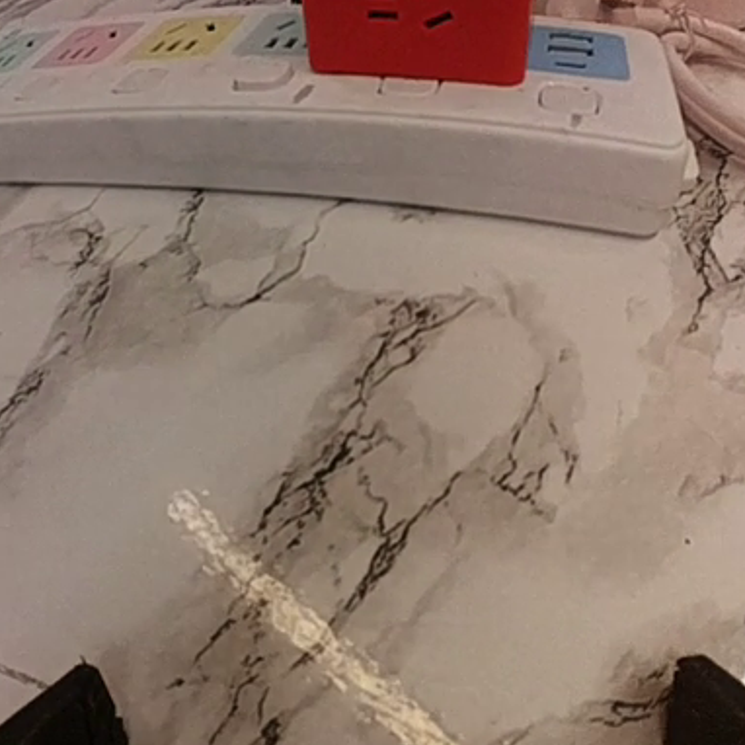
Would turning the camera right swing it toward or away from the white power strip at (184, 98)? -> away from
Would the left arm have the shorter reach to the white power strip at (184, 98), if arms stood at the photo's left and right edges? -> yes
